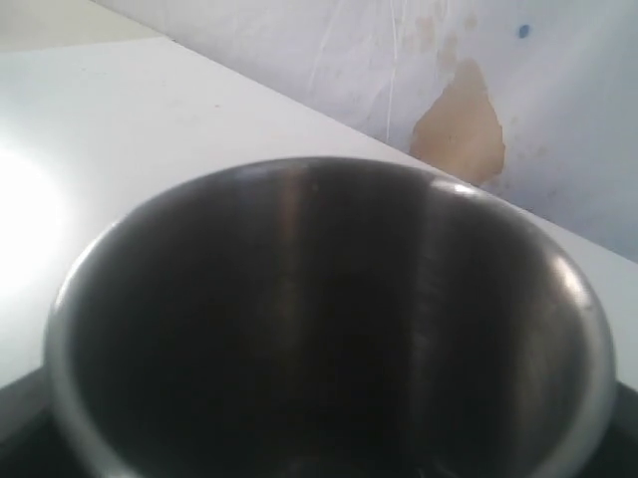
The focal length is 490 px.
whats closer to the camera the point at column 397, row 131 or the point at column 575, row 182
Tell me briefly.
Answer:
Should be the point at column 575, row 182.
whats closer to the camera the point at column 632, row 326 or the point at column 410, row 46
Tell me briefly.
Answer:
Should be the point at column 632, row 326.
whats closer to the camera the point at column 90, row 127 or the point at column 631, row 220
Tell me briefly.
Answer:
Should be the point at column 631, row 220.
At what distance from the camera does the point at column 511, row 79 appear? Answer in a sentence.
Answer:
Its depth is about 46 centimetres.
Distance, the point at column 410, row 46 to the point at column 511, row 79? Tell me briefly.
Answer:
12 centimetres or so.
